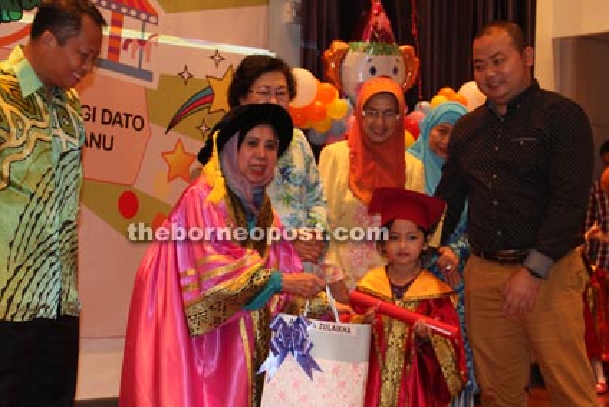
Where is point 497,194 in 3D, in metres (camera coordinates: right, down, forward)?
(0.62, -0.03, 3.99)

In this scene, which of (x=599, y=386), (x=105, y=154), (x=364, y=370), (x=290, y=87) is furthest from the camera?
(x=599, y=386)

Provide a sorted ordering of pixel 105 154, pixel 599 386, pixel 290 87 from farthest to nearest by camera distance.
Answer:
pixel 599 386 > pixel 105 154 > pixel 290 87

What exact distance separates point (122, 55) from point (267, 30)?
41.2 inches

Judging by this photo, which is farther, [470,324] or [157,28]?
[157,28]

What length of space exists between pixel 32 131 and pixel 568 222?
1.64 metres

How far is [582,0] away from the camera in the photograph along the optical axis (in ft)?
28.9

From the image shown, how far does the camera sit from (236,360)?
3.81 metres

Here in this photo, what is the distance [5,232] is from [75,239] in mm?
268

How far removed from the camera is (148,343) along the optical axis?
12.5ft

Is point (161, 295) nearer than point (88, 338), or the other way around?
point (161, 295)

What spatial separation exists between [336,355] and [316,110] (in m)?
2.57

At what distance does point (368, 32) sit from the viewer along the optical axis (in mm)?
6456

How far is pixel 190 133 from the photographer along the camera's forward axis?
22.3 ft

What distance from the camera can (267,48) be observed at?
23.4 ft

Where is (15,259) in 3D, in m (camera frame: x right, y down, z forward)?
(-0.79, 0.15, 3.37)

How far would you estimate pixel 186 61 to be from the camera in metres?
6.76

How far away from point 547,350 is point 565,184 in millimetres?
521

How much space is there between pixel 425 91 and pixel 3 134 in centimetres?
460

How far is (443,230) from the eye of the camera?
4351mm

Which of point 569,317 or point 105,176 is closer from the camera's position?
point 569,317

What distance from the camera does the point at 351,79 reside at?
6.05 m

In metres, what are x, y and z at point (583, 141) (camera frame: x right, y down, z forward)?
(0.87, -0.19, 3.92)
